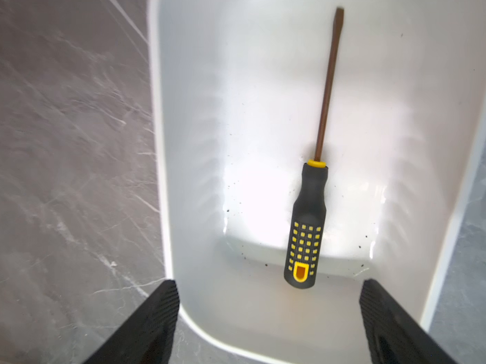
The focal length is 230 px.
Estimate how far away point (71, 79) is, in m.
0.217
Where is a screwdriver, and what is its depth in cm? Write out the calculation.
Location: (307, 219)
Edges: (298, 287), (341, 7)
Size in the image = √((341 − 298)² + (287 − 7)²) = 283 px
True size ≈ 19.3 cm
Depth = focal length × true size / size in the image = 230 × 19.3 / 283 = 15.7 cm
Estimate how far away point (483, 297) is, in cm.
18.7
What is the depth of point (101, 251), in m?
0.260
